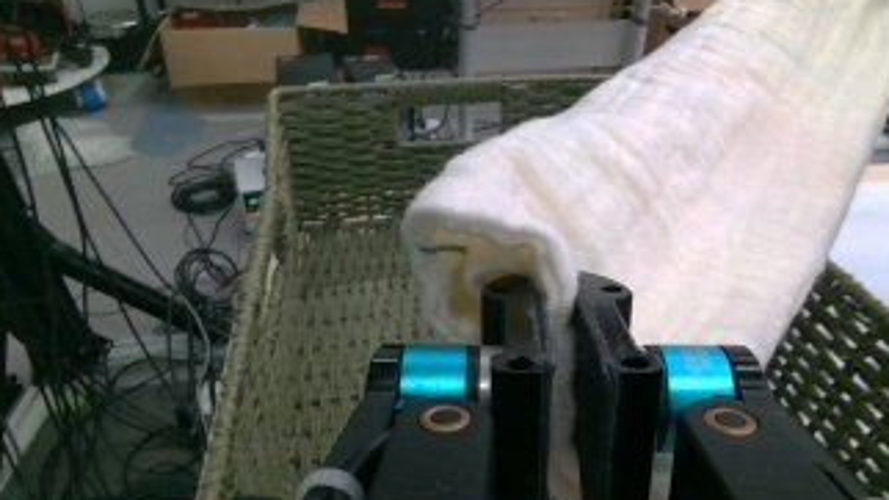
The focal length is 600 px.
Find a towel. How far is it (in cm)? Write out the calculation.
Pixel: (672, 191)
Edge pixels: (624, 71), (802, 300)
Size in the image = sqrt((802 - 624)^2 + (300 - 71)^2) = 290 px
True size: about 8.8 cm
Distance from the camera = focal length * true size / size in the image = 600 * 8.8 / 290 = 18.2 cm
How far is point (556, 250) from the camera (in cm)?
10.6
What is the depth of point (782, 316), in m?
0.17
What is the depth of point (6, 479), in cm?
104.6
